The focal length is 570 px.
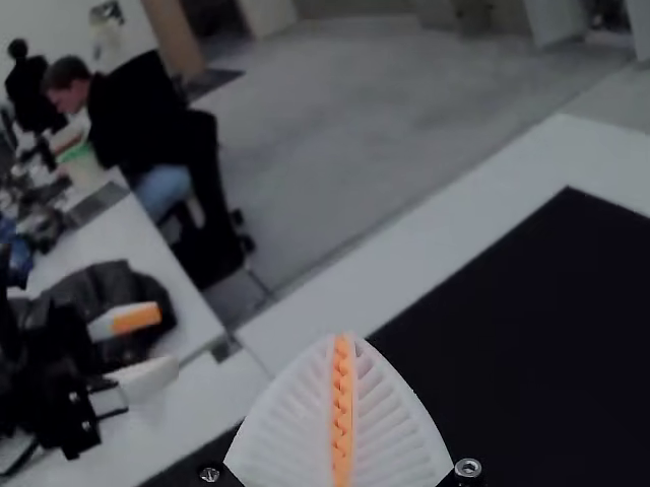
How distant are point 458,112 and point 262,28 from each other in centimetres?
496.7

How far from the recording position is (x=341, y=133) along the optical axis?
3605mm

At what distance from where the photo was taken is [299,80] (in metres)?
5.07

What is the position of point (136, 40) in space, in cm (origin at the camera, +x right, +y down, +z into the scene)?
(-240.1, -262.5, 603.4)

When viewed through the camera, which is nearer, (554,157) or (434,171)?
(554,157)

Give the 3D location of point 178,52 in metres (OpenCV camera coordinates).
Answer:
(-1.954, -2.559, 6.468)

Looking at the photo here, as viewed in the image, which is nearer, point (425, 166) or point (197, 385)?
point (197, 385)

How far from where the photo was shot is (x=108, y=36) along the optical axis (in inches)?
226.06

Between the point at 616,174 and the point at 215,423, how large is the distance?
74.4cm

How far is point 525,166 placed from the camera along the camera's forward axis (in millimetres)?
954

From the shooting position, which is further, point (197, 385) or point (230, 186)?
point (230, 186)

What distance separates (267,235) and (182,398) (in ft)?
6.84

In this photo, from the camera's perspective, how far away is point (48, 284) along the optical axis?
4.444 ft

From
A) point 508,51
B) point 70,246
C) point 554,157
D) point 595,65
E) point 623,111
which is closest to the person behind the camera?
point 554,157

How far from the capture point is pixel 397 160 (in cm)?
300.0

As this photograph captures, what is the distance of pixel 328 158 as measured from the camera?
3352 millimetres

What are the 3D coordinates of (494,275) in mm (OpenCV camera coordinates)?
(220, 30, 740)

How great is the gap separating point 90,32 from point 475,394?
6424 millimetres

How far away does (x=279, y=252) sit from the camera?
104.78 inches

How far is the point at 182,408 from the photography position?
756 mm

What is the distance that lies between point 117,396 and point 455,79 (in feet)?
12.35

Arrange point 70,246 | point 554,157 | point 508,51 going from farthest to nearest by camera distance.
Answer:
1. point 508,51
2. point 70,246
3. point 554,157

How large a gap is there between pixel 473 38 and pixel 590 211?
4.13 metres
